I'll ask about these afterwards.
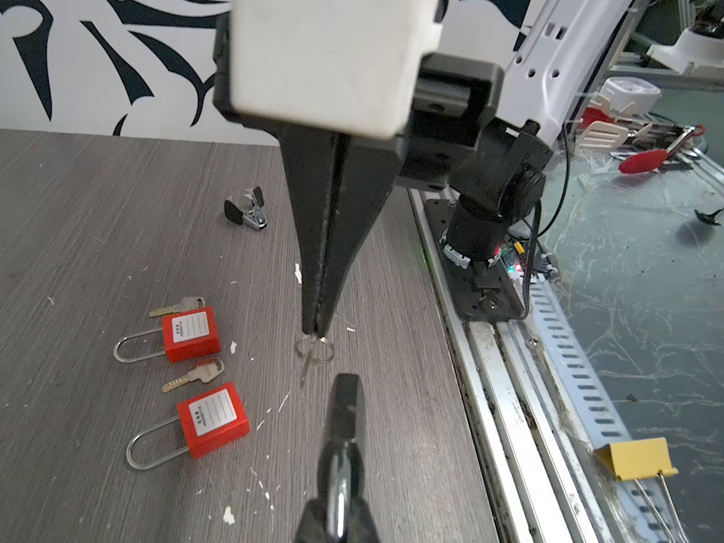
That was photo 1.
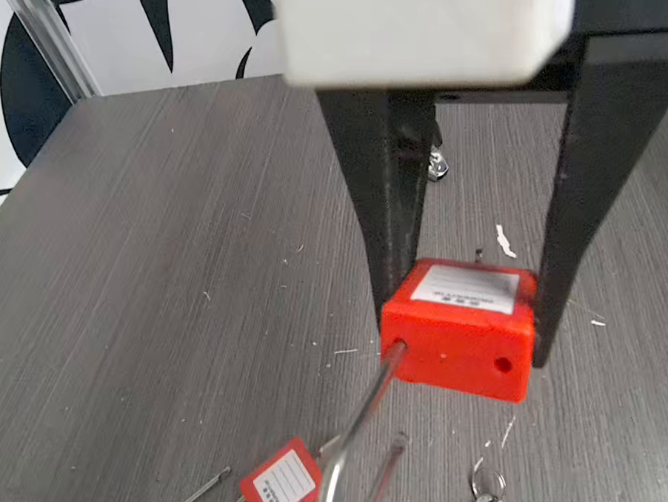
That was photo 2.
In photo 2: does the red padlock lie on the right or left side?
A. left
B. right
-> B.
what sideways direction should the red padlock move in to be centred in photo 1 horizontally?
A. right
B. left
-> A.
